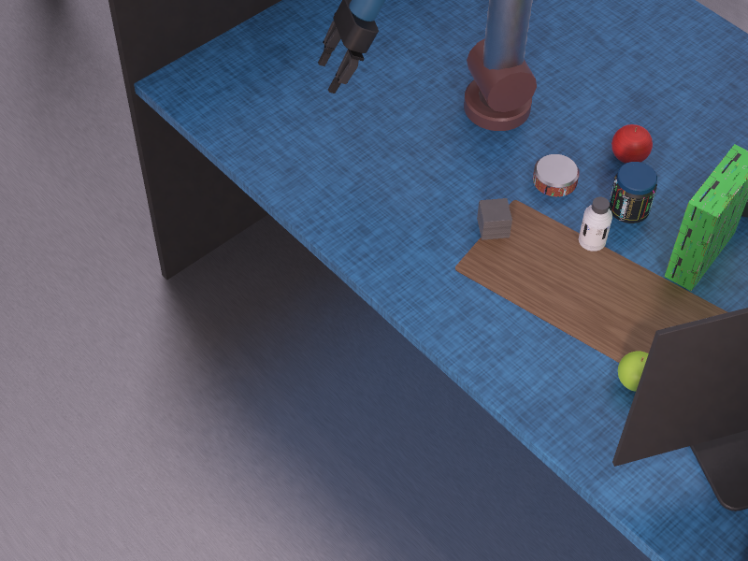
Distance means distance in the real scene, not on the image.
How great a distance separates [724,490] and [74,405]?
1.491 meters

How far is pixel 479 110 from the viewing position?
247.2 cm

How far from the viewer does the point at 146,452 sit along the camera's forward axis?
277.7 centimetres

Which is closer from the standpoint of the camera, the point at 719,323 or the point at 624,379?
the point at 719,323

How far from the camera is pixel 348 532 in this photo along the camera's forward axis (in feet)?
8.751

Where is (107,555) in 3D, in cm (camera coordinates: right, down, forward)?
(-55.4, 57.2, 262.7)

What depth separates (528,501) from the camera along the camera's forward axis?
2.717 metres

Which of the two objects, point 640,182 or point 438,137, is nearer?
point 640,182

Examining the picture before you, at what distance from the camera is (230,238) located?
3144 millimetres

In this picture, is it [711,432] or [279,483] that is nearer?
[711,432]

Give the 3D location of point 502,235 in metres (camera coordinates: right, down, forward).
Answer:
(0.235, -0.083, 2.313)

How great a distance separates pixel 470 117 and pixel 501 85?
121 millimetres

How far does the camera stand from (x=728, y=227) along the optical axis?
7.364 ft

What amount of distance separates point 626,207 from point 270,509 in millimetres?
1001

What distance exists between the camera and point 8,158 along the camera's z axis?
3.297m

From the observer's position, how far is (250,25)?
8.737 feet

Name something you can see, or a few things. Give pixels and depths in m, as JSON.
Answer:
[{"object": "block", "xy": [494, 219], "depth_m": 2.281}, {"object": "bottle", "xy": [596, 224], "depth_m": 2.248}]

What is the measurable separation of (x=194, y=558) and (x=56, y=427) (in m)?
0.456
